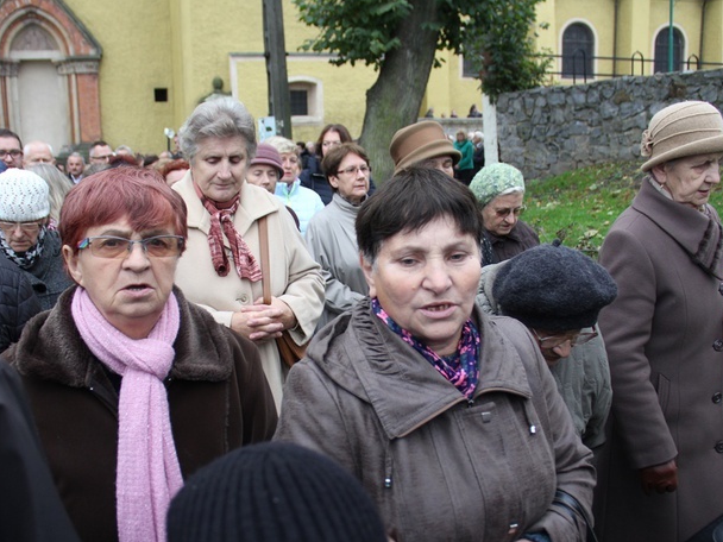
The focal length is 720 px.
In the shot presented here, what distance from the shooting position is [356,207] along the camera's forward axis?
4.29 metres

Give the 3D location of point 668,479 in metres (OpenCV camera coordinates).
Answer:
(1.18, 0.80, 2.82)

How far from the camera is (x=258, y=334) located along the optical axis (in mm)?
2952

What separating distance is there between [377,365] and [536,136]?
49.2ft

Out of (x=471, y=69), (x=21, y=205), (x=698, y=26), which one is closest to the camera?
(x=21, y=205)

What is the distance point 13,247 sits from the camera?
3.52m

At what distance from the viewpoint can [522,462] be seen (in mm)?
1857

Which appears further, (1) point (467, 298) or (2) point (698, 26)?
(2) point (698, 26)

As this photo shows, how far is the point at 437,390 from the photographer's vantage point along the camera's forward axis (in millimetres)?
1809

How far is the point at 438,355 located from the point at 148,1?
2283 cm

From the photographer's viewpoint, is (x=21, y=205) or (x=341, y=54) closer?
(x=21, y=205)

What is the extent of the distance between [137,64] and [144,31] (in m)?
1.04

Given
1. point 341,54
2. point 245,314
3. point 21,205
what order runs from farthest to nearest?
point 341,54 → point 21,205 → point 245,314

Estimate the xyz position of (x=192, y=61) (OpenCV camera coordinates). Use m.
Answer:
(-4.76, -5.90, 20.23)

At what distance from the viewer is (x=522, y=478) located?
185 centimetres

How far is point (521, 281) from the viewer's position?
2407mm

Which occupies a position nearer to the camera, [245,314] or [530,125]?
[245,314]

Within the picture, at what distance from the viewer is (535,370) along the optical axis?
203 centimetres

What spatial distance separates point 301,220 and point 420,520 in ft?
14.3

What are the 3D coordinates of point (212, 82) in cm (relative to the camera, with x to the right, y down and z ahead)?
(-424, -536, 2048)

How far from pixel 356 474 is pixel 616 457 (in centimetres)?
165

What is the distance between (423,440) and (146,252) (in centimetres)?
95

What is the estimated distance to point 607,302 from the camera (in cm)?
238
